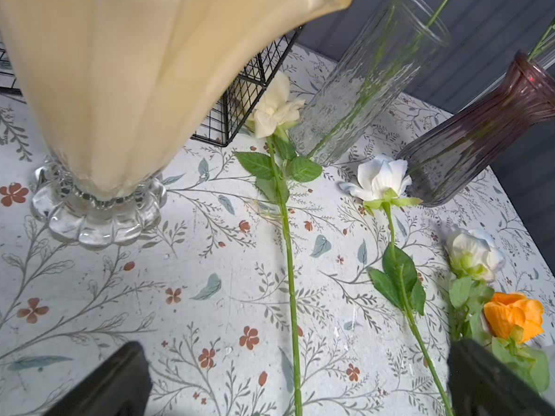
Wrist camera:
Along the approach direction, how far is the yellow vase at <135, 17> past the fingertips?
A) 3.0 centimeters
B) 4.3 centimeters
B
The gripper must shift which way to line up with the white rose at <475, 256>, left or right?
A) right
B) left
A
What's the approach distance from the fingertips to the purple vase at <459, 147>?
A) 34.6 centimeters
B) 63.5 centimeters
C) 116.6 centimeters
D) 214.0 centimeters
A
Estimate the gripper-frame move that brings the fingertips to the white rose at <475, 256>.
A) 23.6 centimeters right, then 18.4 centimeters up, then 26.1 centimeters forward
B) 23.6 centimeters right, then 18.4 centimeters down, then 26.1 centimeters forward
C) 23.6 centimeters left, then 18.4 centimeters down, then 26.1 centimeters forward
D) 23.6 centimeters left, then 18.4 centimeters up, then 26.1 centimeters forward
B
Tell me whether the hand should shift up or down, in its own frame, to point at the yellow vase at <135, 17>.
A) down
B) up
B
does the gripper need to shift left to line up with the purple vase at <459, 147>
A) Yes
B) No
B
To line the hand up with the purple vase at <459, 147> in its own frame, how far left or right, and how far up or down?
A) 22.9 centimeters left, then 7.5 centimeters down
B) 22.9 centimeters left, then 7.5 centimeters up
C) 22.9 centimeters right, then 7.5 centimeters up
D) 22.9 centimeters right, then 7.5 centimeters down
D
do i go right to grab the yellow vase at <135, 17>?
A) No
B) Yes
A
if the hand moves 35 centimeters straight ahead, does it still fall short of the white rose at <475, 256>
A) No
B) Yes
A
